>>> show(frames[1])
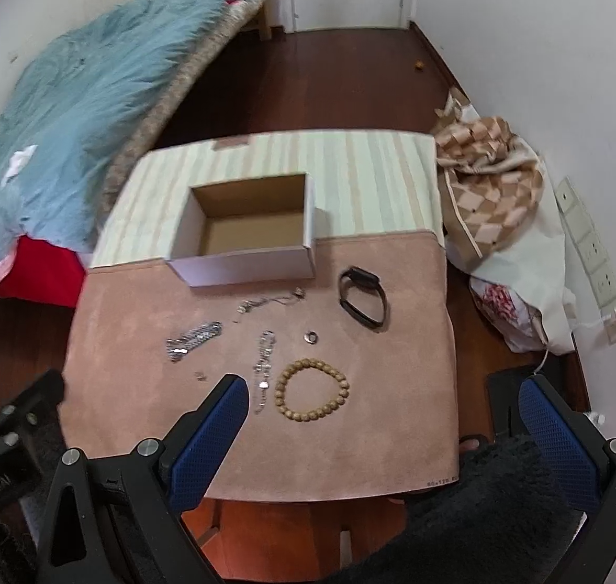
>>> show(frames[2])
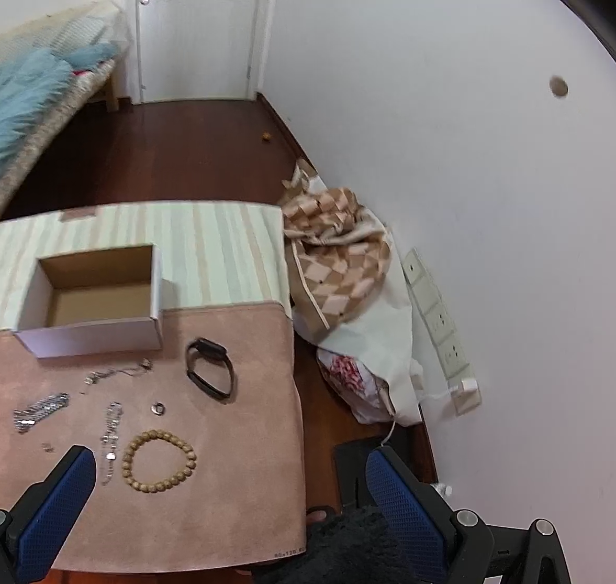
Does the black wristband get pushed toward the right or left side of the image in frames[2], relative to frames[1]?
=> left
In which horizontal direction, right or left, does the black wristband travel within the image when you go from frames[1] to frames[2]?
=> left
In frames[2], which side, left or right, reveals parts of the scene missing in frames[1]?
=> right
